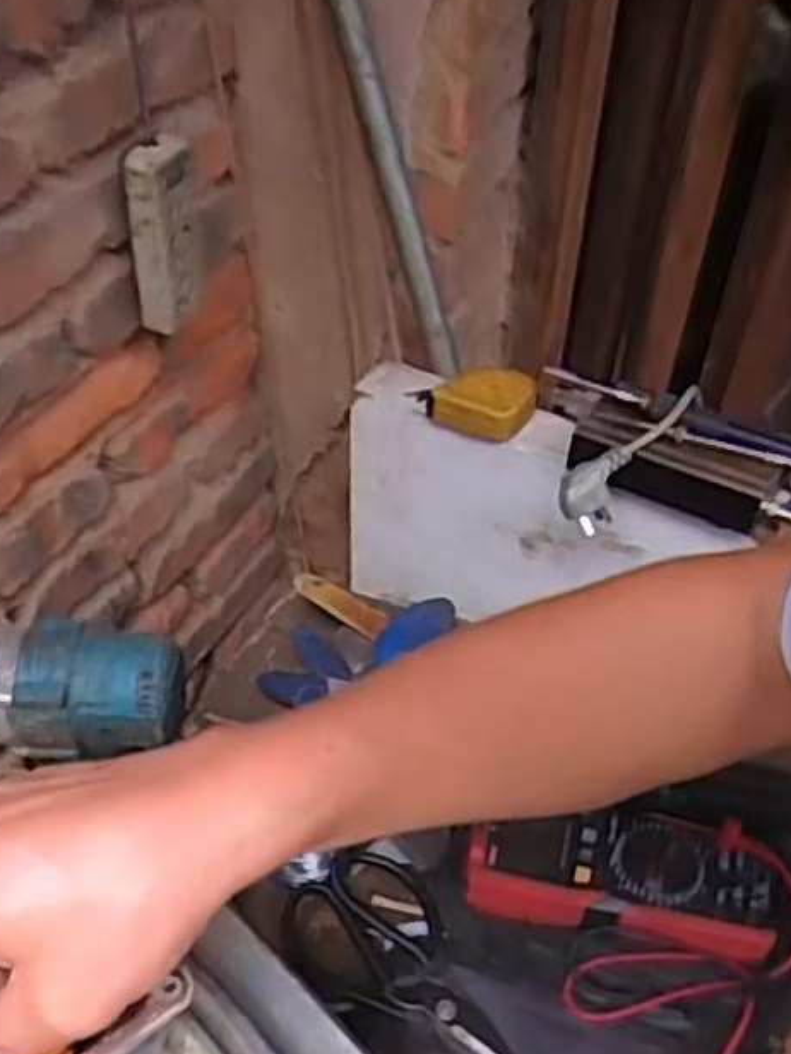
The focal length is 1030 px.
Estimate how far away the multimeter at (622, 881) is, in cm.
64.6
